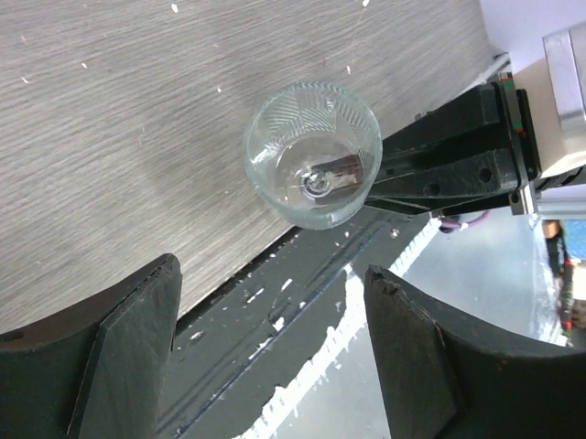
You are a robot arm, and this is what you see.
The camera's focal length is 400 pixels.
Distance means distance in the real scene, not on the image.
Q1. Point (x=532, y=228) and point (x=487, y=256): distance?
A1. Best guess: 20.1cm.

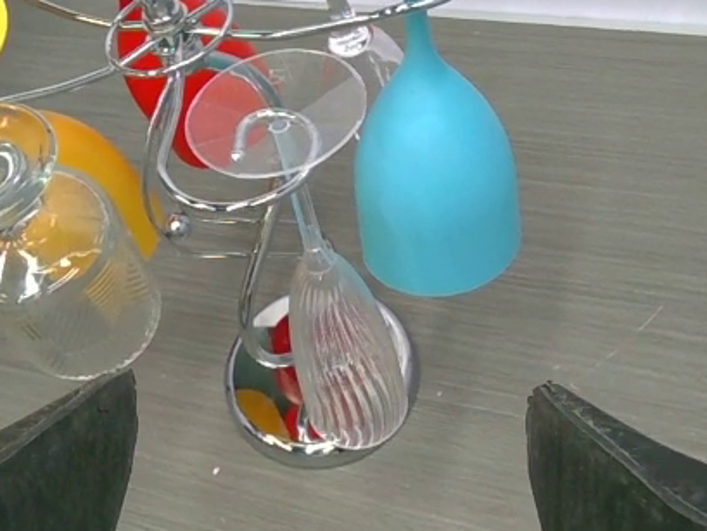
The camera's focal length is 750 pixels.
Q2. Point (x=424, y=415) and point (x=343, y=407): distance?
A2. Best guess: 18.4cm.

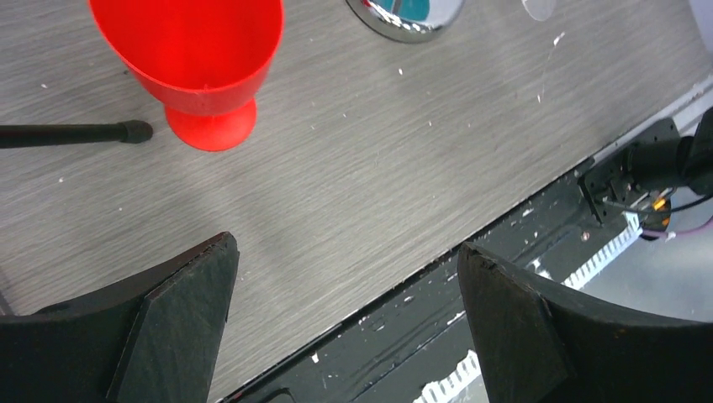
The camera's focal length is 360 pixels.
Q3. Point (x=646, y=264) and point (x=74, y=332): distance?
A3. Best guess: 61.7cm.

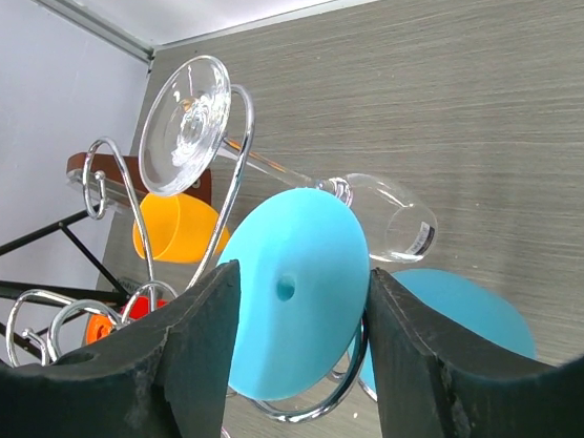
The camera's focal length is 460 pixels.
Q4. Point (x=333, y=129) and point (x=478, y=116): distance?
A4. Best guess: 18.8cm.

